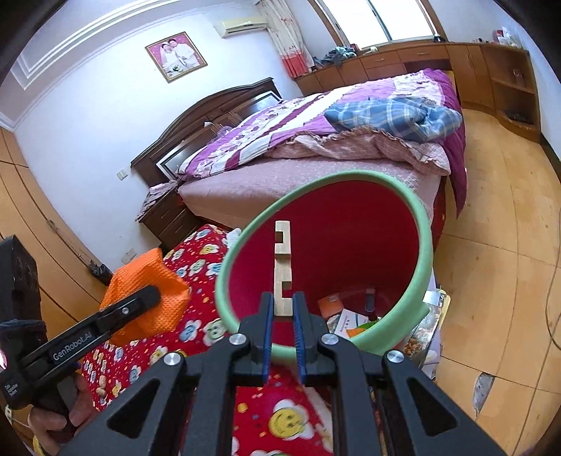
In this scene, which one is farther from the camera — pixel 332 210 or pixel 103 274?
pixel 103 274

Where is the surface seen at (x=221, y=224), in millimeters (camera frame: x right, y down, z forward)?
(-425, -140, 1498)

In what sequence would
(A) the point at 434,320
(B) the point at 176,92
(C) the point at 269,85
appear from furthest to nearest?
1. (C) the point at 269,85
2. (B) the point at 176,92
3. (A) the point at 434,320

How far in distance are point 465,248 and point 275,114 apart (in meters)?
1.892

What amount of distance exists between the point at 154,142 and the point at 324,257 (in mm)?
2178

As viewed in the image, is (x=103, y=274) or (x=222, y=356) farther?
(x=103, y=274)

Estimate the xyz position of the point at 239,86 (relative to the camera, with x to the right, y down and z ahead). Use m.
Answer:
(-0.513, -1.938, 2.105)

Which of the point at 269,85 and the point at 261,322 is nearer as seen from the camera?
the point at 261,322

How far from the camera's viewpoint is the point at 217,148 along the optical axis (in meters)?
1.684

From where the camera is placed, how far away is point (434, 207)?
0.487 meters

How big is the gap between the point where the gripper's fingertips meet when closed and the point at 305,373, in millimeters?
66

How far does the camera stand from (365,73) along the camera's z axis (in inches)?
74.82

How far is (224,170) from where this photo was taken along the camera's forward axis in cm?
126.3

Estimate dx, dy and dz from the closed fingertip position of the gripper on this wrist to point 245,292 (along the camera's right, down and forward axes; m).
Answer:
(-0.047, 0.027, 0.142)

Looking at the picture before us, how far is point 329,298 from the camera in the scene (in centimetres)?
39.2

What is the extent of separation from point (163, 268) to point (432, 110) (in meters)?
0.703

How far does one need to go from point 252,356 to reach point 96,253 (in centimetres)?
236.6

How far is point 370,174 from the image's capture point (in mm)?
237

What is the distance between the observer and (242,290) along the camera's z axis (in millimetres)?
267

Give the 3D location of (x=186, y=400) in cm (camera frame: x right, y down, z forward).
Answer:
(-3.3, 5.5, 5.5)

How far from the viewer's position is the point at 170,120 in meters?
1.782

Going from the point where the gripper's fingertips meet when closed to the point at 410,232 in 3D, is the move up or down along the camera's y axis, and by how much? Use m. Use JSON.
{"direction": "up", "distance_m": 0.049}

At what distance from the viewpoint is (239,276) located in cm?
27.6

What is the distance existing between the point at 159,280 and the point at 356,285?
13.69 inches

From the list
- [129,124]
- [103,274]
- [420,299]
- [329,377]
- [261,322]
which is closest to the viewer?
[329,377]

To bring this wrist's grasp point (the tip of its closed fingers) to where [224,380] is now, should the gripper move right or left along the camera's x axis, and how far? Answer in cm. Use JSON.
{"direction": "left", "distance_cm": 1.8}
